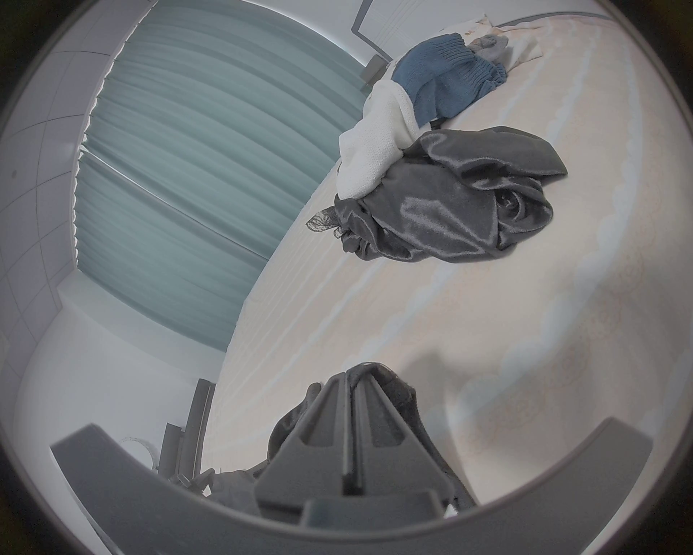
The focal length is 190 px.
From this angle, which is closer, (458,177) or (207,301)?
(458,177)

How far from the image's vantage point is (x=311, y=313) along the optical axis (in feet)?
0.922

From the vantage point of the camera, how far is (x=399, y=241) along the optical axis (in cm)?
16.5

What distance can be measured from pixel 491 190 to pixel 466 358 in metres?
0.103

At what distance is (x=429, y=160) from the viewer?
0.466ft

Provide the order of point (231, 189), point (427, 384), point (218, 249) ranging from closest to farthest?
point (427, 384) < point (231, 189) < point (218, 249)

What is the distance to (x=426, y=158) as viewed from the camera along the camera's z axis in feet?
0.480

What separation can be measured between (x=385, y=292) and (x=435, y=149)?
129 millimetres

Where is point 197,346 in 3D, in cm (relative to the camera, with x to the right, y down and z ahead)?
(-194.0, 89.7, 196.0)

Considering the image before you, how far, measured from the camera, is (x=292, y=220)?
1455 millimetres

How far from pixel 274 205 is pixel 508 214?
1.528 metres

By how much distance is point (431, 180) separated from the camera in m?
0.119

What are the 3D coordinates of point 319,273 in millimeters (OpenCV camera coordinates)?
(-47, -7, 328)

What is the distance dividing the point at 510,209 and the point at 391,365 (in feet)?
0.437

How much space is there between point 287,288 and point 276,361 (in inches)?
7.82

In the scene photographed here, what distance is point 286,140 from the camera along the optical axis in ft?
3.667

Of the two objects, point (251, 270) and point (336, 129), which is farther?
point (251, 270)

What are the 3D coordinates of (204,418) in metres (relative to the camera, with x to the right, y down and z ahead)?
(-1.562, 1.548, 1.431)

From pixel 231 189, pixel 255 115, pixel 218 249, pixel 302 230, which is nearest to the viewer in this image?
pixel 302 230

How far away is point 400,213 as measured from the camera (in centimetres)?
14.8

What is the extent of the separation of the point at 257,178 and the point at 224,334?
1861 millimetres

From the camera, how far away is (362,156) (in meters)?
0.191

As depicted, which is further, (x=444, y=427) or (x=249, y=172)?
(x=249, y=172)
